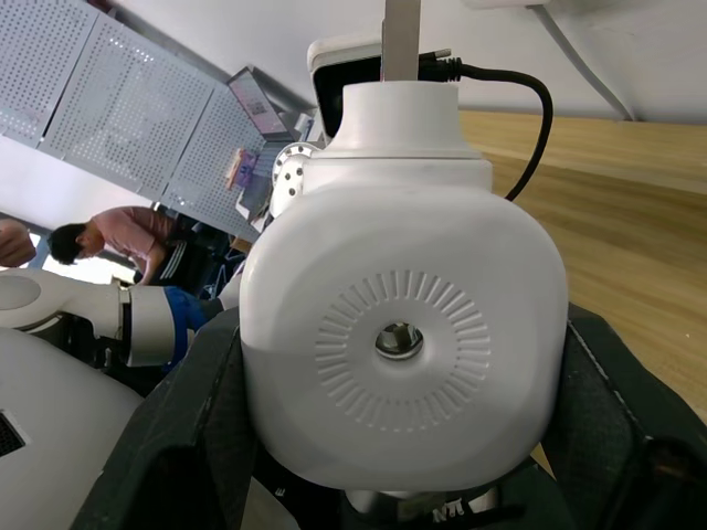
How far does the smooth white plastic heater lie from the point of view of this shot?
Answer: roughly 2.8 inches
Looking at the smooth white plastic heater, how wide is it?
Answer: roughly 2.1 inches
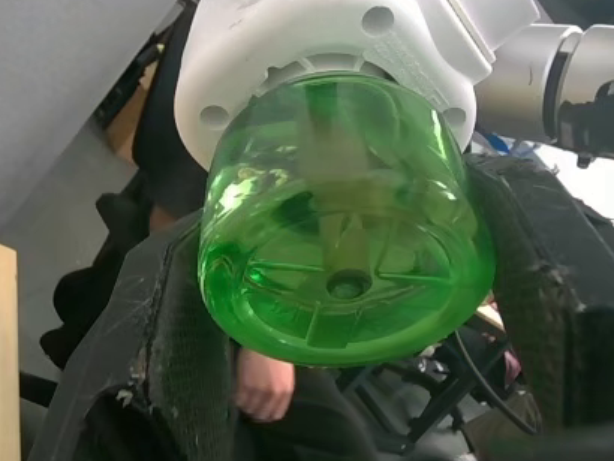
How far does the translucent green plastic bottle lie from the point of view of this shot?
Answer: roughly 3.4 inches
Looking at the translucent green plastic bottle, how wide is it?
Answer: roughly 1.6 inches
